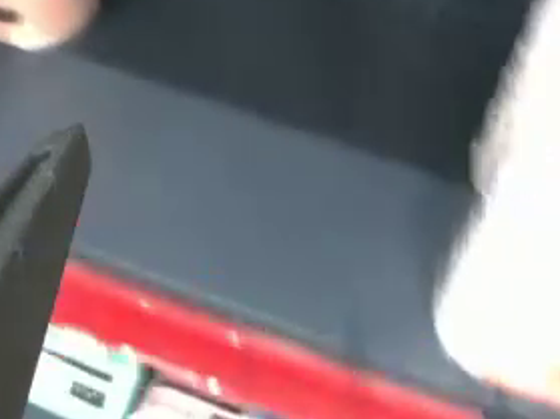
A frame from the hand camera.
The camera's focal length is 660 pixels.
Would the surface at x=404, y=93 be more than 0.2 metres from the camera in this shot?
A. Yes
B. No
A
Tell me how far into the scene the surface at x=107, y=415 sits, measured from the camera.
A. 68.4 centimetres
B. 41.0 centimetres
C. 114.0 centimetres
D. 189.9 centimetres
A
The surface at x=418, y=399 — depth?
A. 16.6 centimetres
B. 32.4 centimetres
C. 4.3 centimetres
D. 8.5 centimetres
B
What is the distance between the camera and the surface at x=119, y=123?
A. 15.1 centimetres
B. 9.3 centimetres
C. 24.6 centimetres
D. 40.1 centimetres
D
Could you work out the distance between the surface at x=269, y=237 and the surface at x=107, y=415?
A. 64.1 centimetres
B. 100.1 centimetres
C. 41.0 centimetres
C
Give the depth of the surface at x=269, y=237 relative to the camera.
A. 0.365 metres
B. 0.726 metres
A
